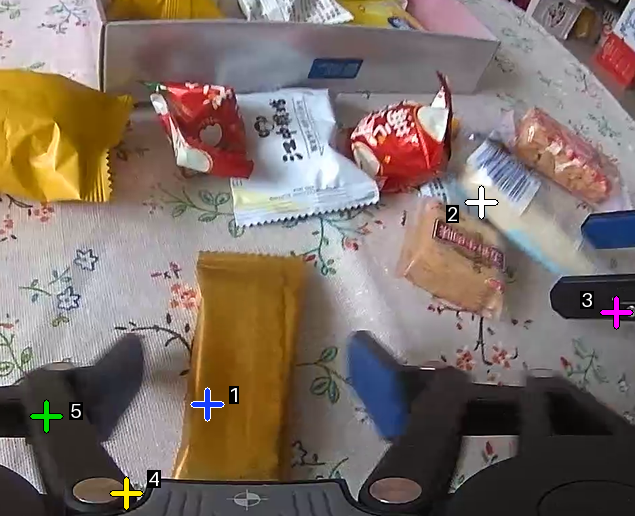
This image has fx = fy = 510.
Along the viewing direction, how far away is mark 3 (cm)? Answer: 17.5
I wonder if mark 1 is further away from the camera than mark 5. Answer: yes
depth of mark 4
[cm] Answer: 6.0
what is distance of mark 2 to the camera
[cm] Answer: 22.4
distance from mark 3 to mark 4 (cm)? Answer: 18.5
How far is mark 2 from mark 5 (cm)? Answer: 19.9
